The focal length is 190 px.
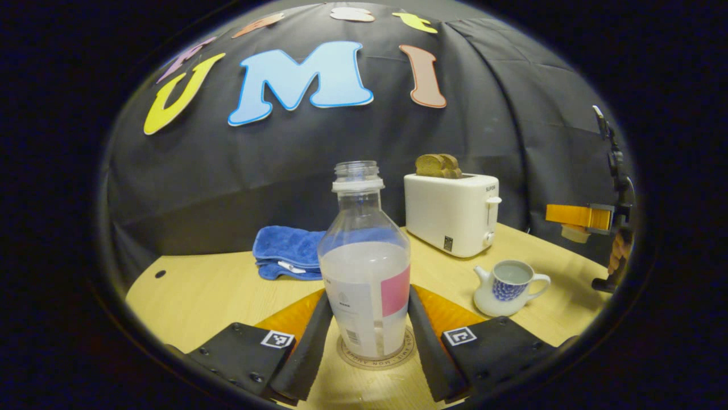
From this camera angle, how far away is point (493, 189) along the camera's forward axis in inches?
11.66

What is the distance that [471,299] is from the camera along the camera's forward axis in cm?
22.1

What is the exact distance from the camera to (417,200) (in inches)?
16.73

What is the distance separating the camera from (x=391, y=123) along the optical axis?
16.48 inches

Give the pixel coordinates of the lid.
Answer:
[574,232]

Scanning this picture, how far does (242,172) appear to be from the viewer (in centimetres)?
38.9

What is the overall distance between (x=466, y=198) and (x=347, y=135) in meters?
0.312

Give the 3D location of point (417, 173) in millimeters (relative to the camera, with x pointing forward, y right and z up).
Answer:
(426, 131, 101)

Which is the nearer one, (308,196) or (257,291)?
(257,291)

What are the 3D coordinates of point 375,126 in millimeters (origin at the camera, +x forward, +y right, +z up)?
(412, 28, 236)

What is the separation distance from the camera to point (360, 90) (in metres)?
0.378

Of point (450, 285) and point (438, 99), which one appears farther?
point (438, 99)

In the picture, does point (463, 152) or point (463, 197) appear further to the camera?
point (463, 152)

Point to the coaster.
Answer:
(376, 358)

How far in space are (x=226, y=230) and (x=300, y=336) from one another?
0.516 meters

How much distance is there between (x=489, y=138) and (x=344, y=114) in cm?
47.9

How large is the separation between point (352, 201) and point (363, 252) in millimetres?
36

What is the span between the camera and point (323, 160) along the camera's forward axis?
0.416 m

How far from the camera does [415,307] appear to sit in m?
0.108
